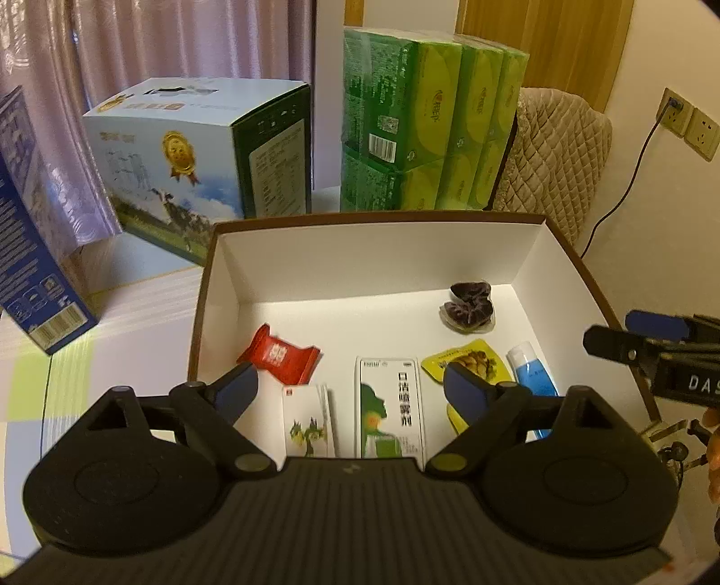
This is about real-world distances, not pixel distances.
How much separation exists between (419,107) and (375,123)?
0.153 ft

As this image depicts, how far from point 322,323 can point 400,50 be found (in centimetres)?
27.6

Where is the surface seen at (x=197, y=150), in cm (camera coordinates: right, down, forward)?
(-13.4, -11.7, 25.2)

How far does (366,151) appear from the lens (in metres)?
0.322

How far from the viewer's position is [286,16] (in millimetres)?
828

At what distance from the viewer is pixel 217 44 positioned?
859 millimetres

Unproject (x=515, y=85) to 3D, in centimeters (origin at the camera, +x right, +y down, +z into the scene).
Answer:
(21.3, -26.3, 34.5)

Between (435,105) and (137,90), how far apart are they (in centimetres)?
36.0

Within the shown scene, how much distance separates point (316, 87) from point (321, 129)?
0.548ft

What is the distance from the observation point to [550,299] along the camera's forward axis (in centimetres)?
32.6

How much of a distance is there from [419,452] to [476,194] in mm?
374

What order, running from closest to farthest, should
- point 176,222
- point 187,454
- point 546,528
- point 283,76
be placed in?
point 546,528, point 187,454, point 176,222, point 283,76

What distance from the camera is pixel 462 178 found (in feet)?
1.321

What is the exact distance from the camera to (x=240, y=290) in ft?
1.106

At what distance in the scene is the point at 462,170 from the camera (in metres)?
0.390

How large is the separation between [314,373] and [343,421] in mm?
56

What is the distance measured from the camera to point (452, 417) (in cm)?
28.2

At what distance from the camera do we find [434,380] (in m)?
0.311

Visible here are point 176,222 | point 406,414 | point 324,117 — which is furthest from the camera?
point 324,117

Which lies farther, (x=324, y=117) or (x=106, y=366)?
(x=324, y=117)

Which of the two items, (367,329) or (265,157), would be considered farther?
(367,329)

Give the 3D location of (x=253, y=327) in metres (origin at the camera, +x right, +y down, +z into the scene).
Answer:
(-0.104, 0.044, 0.339)

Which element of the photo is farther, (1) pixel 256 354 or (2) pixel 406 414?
(1) pixel 256 354
